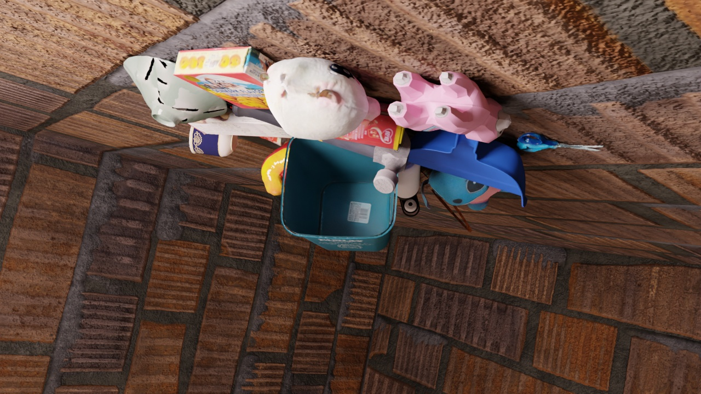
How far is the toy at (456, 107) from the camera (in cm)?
63.4
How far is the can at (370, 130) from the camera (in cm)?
77.0
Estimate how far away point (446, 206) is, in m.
1.12
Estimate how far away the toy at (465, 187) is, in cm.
101.7
